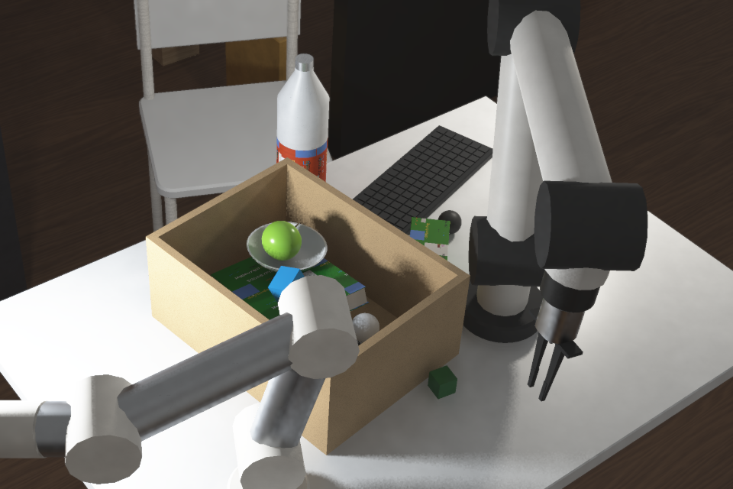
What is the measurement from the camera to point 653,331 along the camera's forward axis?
208.2 cm

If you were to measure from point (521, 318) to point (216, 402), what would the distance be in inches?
26.87

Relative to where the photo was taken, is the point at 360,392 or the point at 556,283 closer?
the point at 556,283

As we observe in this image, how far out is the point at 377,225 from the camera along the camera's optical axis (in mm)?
1992

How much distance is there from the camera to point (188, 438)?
185.6 cm

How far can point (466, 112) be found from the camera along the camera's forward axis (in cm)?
253.1

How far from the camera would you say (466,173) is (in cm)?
235.7

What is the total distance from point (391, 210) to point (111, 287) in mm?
514

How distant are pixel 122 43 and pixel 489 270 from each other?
2685 mm

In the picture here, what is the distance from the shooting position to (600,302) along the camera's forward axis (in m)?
2.13

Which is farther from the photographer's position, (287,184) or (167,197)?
(167,197)

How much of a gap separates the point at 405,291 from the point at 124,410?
0.66 metres

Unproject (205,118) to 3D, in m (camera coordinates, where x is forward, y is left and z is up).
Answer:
(3.240, 0.415, 0.325)

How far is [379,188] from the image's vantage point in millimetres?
2303

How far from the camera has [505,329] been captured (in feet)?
6.63

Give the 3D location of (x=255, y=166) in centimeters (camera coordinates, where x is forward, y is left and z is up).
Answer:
(309.9, 27.3, 19.2)

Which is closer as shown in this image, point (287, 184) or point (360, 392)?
point (360, 392)

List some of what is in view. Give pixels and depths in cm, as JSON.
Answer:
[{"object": "block", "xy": [442, 382], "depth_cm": 192.6}]
